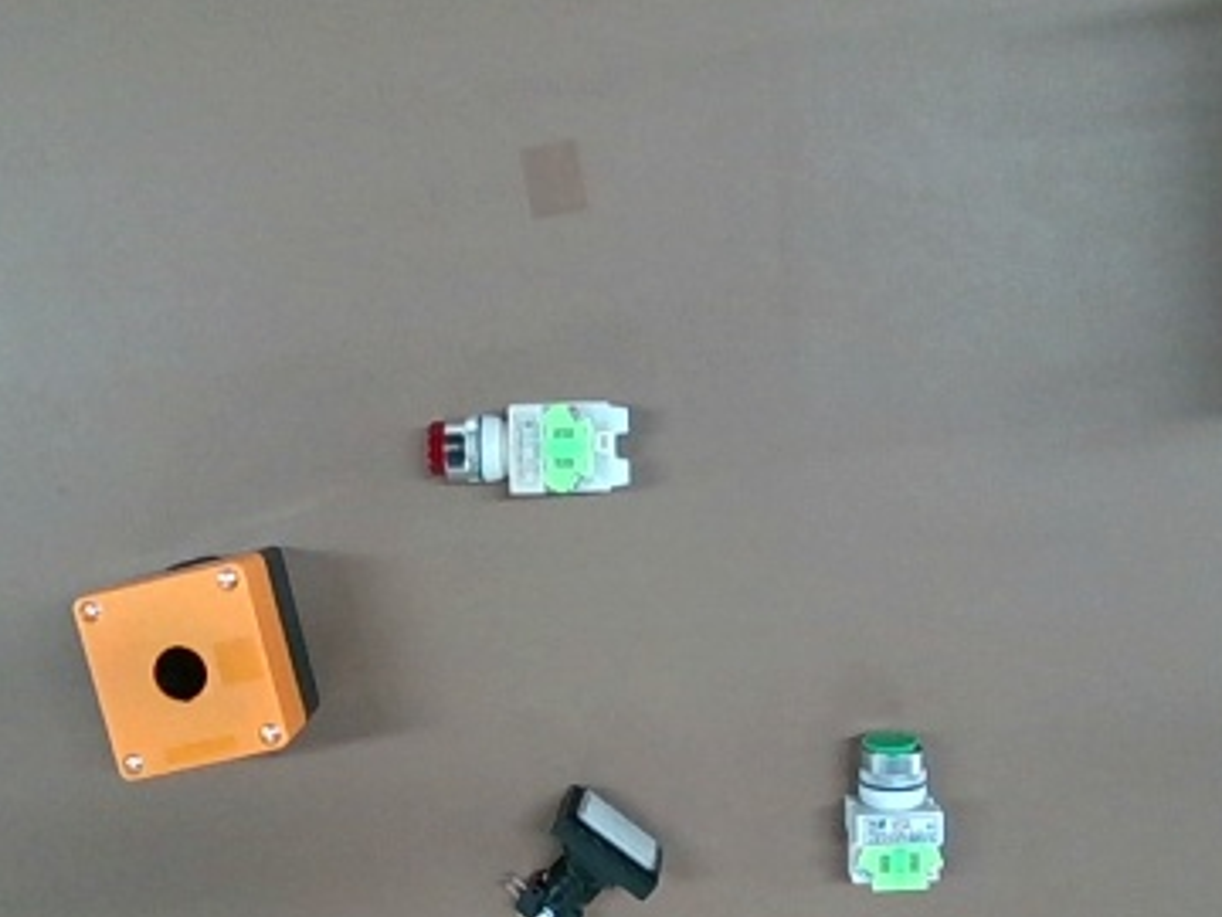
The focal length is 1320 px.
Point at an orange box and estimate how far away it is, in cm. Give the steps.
Position in the image: (198, 646)
Edges: (174, 570), (223, 758)
Size in pixels = √((223 − 174)² + (758 − 570)²) = 194 px
Actual size ≈ 7.7 cm
Distance from the camera = focal length × actual size / size in pixels = 1320 × 7.7 / 194 = 52.4 cm
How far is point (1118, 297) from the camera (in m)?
0.544
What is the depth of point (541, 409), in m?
0.534
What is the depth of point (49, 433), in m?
0.571
